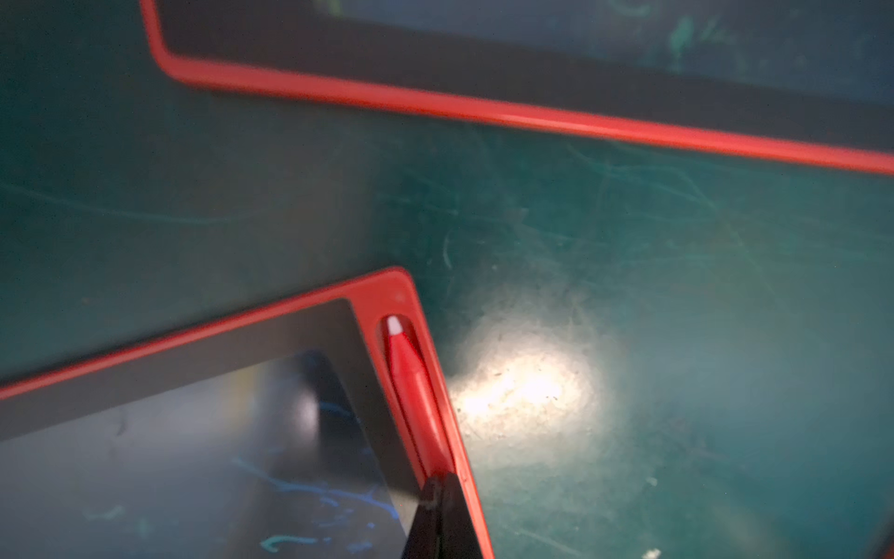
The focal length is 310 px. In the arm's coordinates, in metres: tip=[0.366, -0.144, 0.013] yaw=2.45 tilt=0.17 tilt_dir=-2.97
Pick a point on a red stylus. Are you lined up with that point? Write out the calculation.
Red stylus: at (411, 381)
Where the gripper would land: (441, 474)
Gap right in the image ≈ -0.007 m
Gap up in the image ≈ 0.035 m
Image right, in the arm's axes = (cos(yaw), sin(yaw)) = (cos(2.45), sin(2.45)) = (-0.770, 0.638)
Image up, in the arm's axes = (-sin(yaw), cos(yaw)) = (-0.638, -0.770)
Move = gap right * image right + gap up * image up = -0.007 * (-0.770, 0.638) + 0.035 * (-0.638, -0.770) = (-0.017, -0.031) m
New position = tip + move = (0.366, -0.144) + (-0.017, -0.031) = (0.349, -0.175) m
Distance to move = sqrt((-0.017)^2 + (-0.031)^2) = 0.035 m
Lined up (within 0.02 m)? 0.035 >= 0.02, so no
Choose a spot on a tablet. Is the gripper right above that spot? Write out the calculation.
Tablet: at (761, 78)
Where the gripper would land: (441, 474)
Gap right in the image ≈ 0.069 m
Gap up in the image ≈ 0.100 m
Image right, in the arm's axes = (cos(yaw), sin(yaw)) = (cos(2.45), sin(2.45)) = (-0.770, 0.638)
Image up, in the arm's axes = (-sin(yaw), cos(yaw)) = (-0.638, -0.770)
Move = gap right * image right + gap up * image up = 0.069 * (-0.770, 0.638) + 0.100 * (-0.638, -0.770) = (-0.117, -0.033) m
New position = tip + move = (0.366, -0.144) + (-0.117, -0.033) = (0.249, -0.177) m
Distance to move = sqrt((-0.117)^2 + (-0.033)^2) = 0.122 m
Lined up (within 0.02 m)? 0.122 >= 0.02, so no
